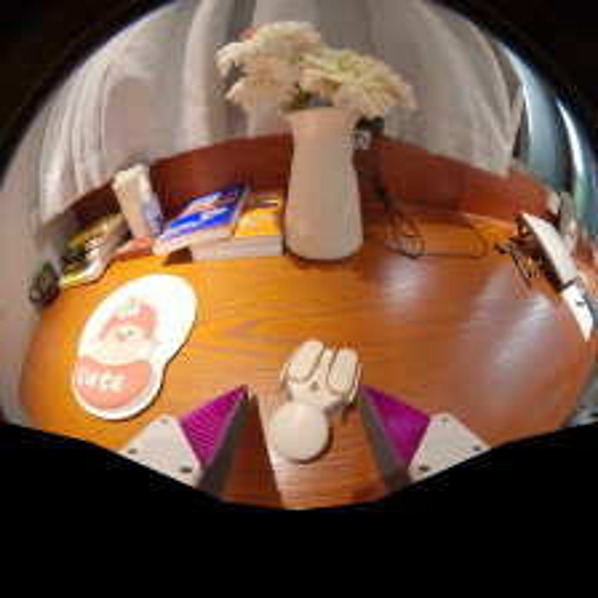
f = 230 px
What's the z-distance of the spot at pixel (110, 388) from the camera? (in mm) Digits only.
174
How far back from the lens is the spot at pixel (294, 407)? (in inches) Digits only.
6.2
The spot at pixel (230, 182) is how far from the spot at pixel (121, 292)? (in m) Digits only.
0.330
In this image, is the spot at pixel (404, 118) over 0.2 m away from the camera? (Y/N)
Y
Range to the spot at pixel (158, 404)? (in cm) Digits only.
18.9
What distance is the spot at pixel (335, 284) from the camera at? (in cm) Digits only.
30.8
